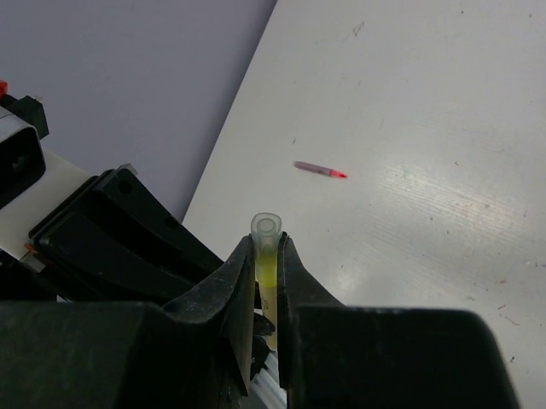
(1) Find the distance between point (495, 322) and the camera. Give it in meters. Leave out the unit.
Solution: 0.363
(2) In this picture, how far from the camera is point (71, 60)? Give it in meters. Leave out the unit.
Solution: 0.544
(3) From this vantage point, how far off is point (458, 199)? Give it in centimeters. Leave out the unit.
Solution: 41.1
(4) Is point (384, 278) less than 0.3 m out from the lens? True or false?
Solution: false
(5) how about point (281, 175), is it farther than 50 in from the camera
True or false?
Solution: false
